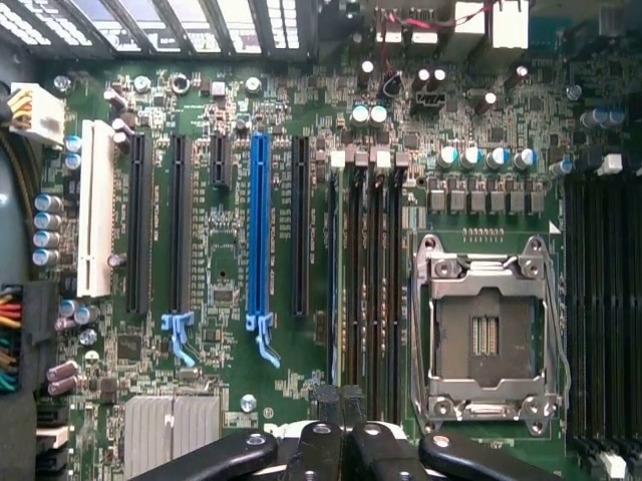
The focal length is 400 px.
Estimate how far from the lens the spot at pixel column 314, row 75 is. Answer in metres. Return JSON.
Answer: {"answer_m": 0.209}
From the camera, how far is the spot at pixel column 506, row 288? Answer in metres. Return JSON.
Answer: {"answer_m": 0.199}
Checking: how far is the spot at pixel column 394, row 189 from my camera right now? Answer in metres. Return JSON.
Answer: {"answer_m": 0.204}
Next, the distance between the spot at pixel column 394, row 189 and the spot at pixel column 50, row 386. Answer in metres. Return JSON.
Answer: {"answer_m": 0.196}
